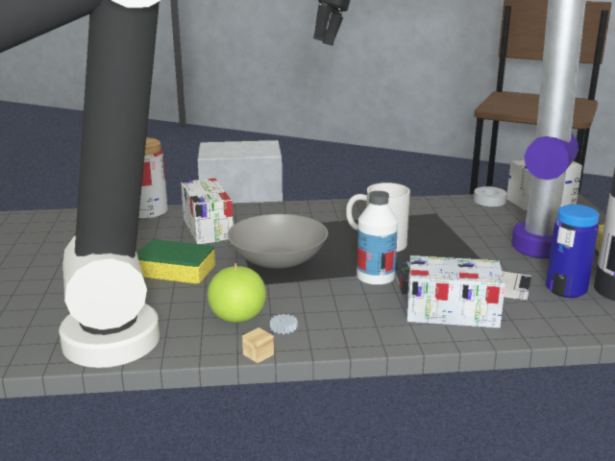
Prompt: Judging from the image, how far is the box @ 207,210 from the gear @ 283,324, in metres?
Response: I'd say 0.3 metres.

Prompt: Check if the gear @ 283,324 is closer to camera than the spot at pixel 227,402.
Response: yes

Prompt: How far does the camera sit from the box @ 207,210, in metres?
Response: That's 1.2 metres.

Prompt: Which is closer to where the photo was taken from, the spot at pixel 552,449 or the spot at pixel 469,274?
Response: The spot at pixel 469,274 is nearer.

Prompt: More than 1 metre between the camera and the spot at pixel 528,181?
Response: yes

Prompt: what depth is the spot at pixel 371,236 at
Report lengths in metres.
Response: Its depth is about 1.1 metres.

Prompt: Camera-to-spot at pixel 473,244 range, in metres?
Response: I'd say 1.3 metres.

